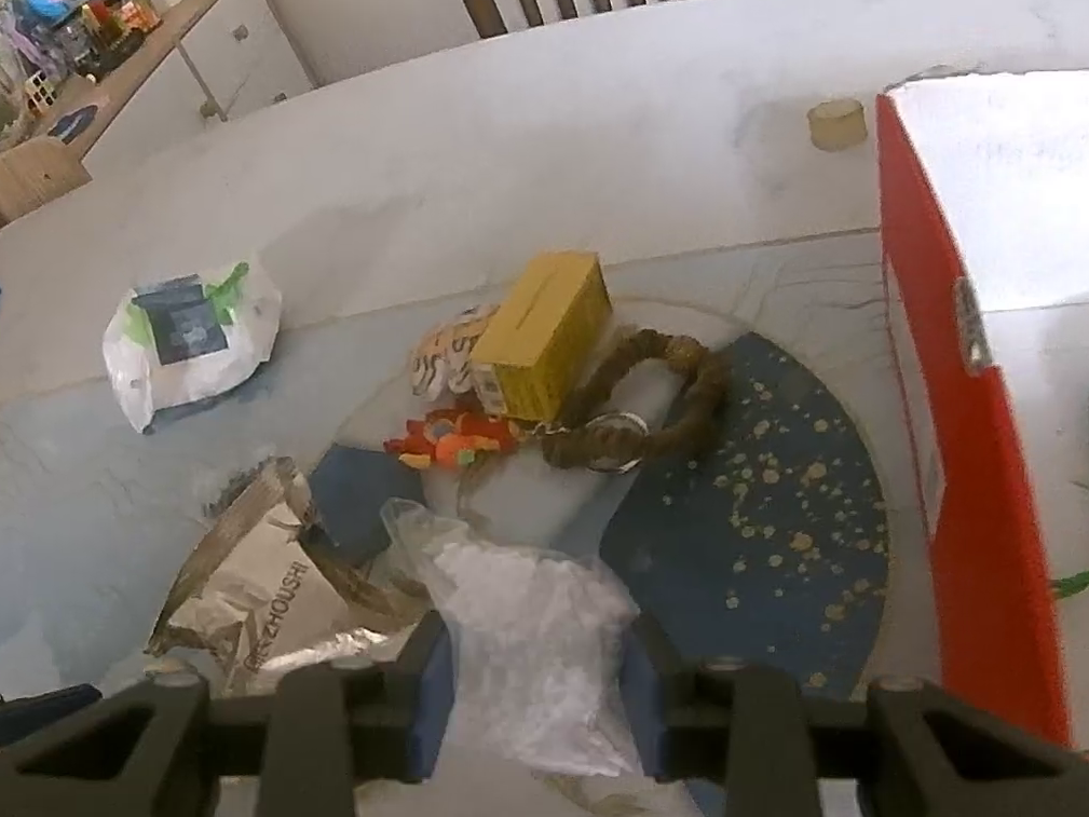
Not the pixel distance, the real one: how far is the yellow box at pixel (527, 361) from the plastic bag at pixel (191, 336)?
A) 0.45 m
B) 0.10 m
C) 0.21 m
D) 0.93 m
C

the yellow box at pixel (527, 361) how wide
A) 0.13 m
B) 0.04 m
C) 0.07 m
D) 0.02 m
B

